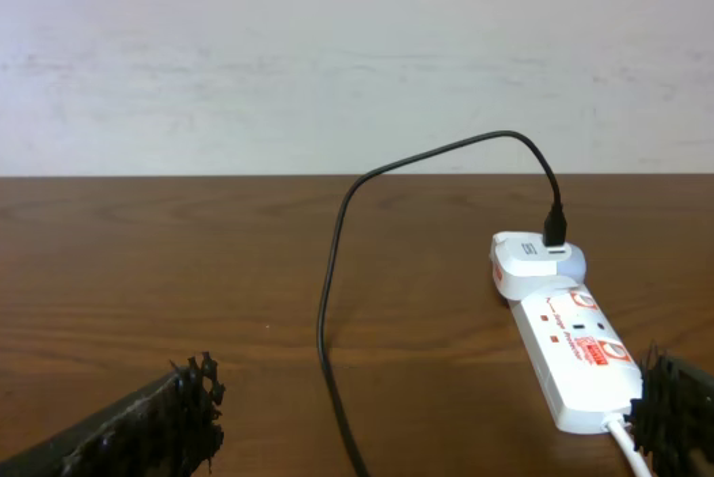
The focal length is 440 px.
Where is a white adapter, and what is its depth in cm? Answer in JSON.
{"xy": [589, 378], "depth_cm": 27.9}
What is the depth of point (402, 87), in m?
0.567
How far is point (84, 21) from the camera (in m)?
0.506
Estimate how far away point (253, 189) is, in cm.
57.2
